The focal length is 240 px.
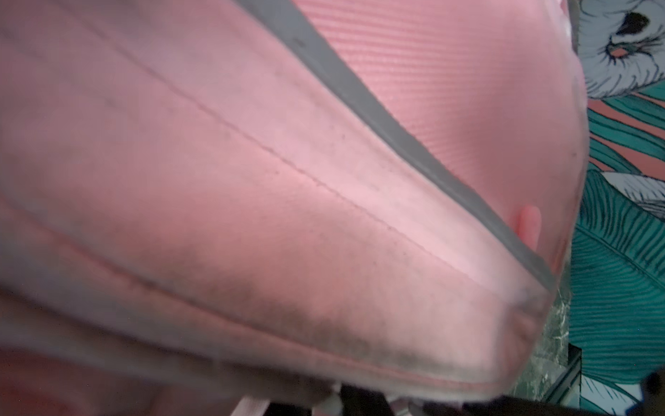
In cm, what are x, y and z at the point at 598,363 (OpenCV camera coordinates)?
(55.0, 30.1, 52.5)

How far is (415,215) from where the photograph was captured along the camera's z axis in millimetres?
72

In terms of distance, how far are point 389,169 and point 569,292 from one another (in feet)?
2.08

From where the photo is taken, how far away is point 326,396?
0.222 ft

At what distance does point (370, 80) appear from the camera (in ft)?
0.22

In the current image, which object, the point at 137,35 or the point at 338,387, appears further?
the point at 338,387

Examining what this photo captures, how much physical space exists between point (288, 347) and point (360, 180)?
0.152ft

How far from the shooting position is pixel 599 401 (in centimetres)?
53.1

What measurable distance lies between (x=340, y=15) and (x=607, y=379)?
0.81 metres

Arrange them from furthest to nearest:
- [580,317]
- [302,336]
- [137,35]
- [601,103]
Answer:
1. [580,317]
2. [601,103]
3. [302,336]
4. [137,35]

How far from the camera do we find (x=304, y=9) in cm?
5.8

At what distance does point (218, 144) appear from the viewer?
0.160 ft

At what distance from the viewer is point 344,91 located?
6.0cm

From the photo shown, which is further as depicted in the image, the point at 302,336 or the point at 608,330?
the point at 608,330

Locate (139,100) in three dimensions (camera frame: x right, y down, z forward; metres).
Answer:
(-0.038, -0.020, 0.045)

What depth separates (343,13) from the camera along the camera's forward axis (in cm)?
6.1

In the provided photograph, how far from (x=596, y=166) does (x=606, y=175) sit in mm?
22

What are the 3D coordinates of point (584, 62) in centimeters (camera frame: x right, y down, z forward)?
(52.9, -28.6, 51.1)

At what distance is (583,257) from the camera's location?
1.734 ft

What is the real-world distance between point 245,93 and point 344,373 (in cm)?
7.4

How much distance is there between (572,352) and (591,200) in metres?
0.30

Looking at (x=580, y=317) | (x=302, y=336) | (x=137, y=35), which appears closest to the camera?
(x=137, y=35)

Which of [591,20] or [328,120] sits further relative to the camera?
[591,20]
